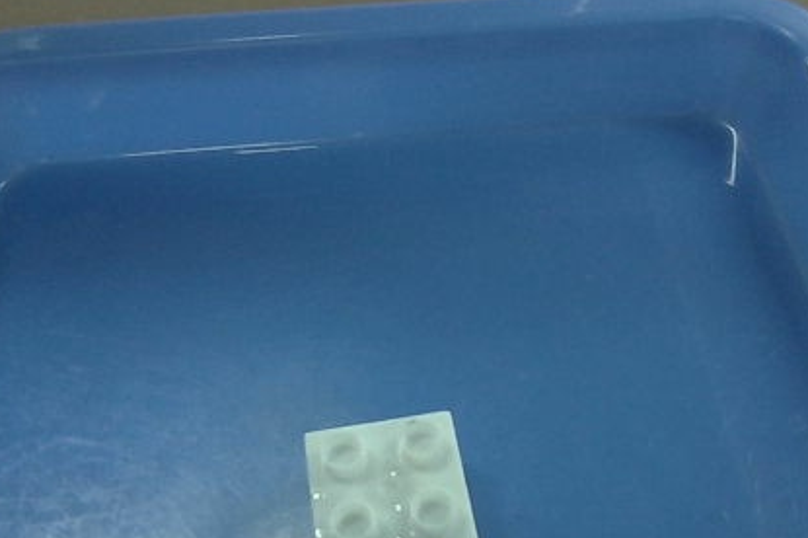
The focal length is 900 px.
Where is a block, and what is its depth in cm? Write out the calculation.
Position in the image: (392, 505)
Edge pixels: (313, 520), (469, 494)
Span in pixels = sqrt((469 - 313)^2 + (520 - 494)^2) = 158 px
Real span ≈ 3.2 cm
Distance from the camera = focal length * real span / span in pixels = 900 * 3.2 / 158 = 18.2 cm
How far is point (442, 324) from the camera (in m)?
0.234
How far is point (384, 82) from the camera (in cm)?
26.2
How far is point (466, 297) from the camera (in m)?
0.239
